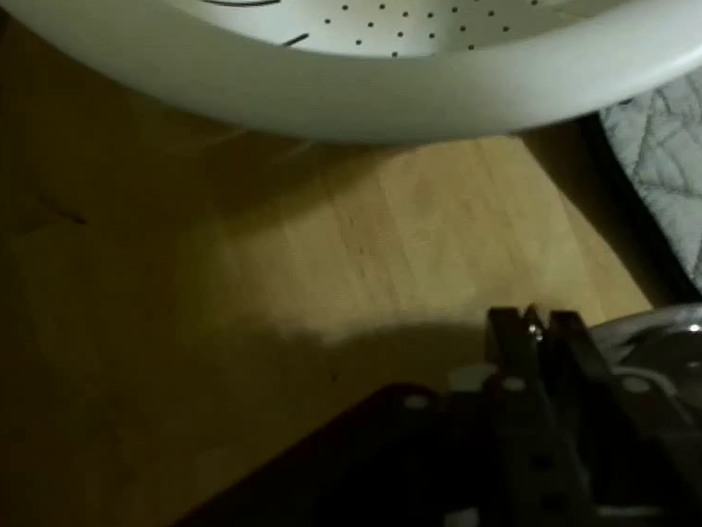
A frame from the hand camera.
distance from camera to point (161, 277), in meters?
0.313 meters
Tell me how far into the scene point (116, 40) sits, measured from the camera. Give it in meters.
0.151 meters
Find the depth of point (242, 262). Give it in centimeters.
30.9 centimeters
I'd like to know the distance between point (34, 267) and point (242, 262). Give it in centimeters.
9.5 centimeters
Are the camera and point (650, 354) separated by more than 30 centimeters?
No
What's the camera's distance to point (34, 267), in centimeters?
32.2 centimeters
